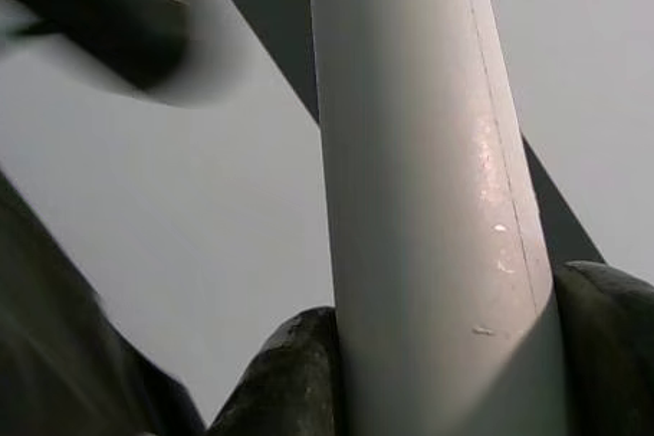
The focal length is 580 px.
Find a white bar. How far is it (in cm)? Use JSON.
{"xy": [449, 330], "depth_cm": 7.9}
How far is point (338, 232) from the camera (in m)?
0.094
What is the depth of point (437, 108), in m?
0.091
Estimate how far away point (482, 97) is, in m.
0.094
